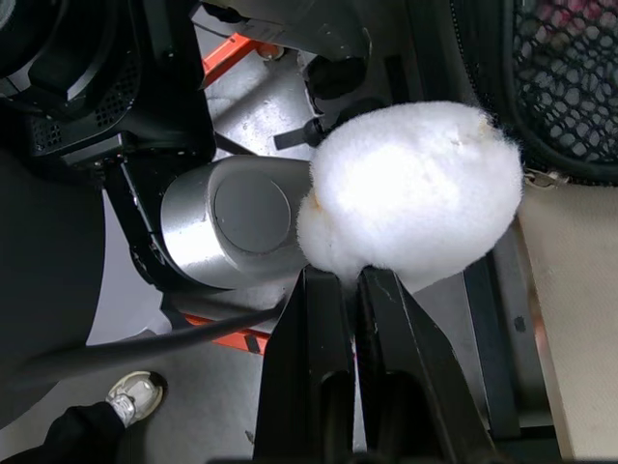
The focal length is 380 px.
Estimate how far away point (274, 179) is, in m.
0.266
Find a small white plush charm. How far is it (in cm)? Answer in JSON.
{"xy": [415, 195], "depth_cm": 7.9}
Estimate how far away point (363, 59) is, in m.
0.580
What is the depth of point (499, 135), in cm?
8.5
